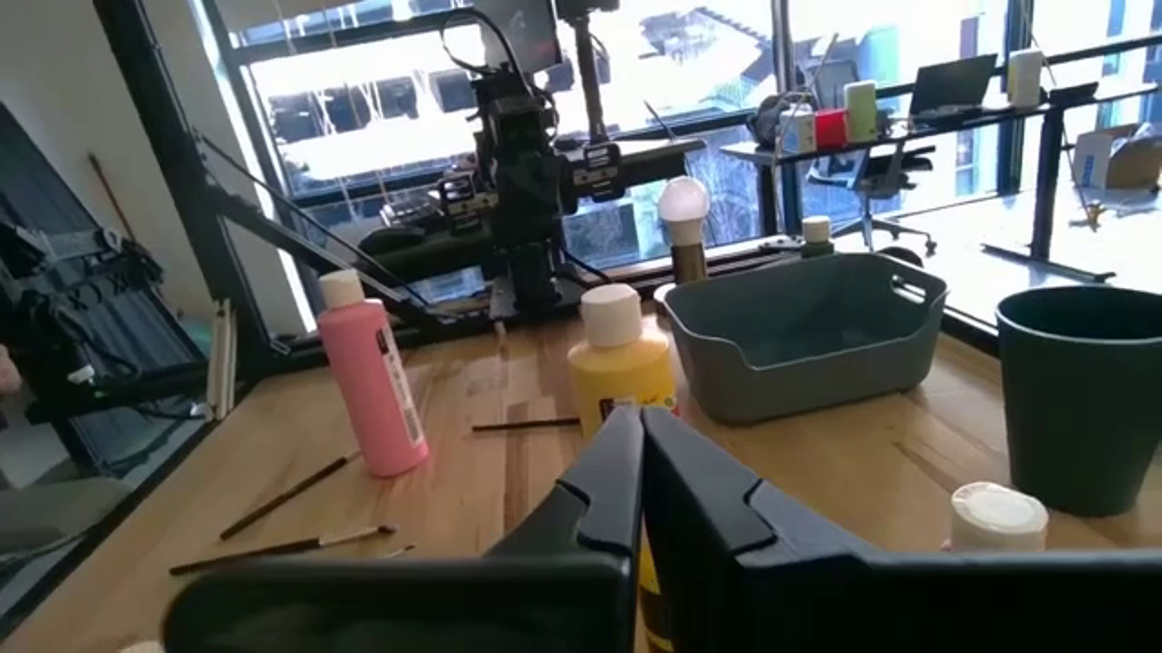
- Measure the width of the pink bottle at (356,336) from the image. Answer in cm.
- 4.7 cm.
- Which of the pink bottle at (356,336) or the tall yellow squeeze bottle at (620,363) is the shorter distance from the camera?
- The tall yellow squeeze bottle.
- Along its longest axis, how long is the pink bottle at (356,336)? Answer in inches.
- 6.4 in.
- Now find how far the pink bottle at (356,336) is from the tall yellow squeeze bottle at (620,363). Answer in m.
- 0.246 m.
